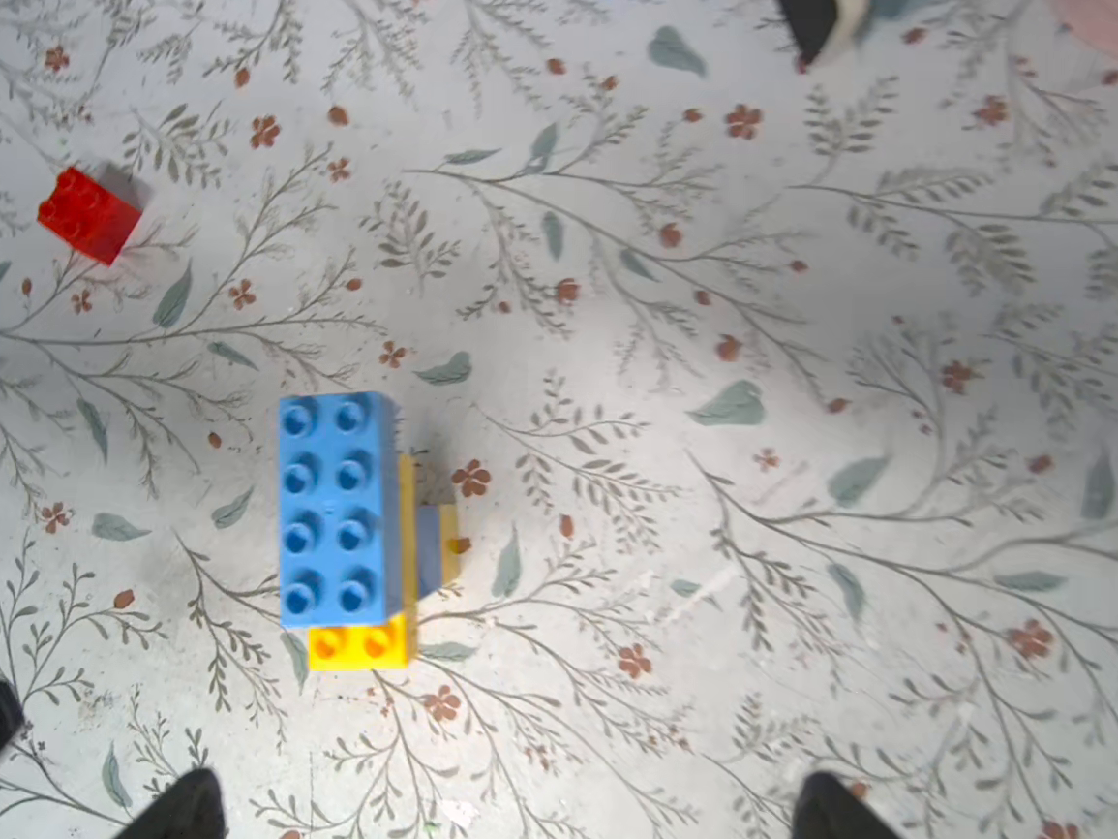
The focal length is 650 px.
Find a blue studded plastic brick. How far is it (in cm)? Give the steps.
Pixel: (340, 468)
Edge pixels: (280, 511), (399, 509)
Size in pixels = sqrt((399 - 280)^2 + (511 - 509)^2) = 119 px
Real size: about 3.5 cm
Depth = focal length * real size / size in pixels = 650 * 3.5 / 119 = 19.1 cm
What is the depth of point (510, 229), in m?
0.32
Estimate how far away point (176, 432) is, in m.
0.32
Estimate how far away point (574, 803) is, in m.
0.29
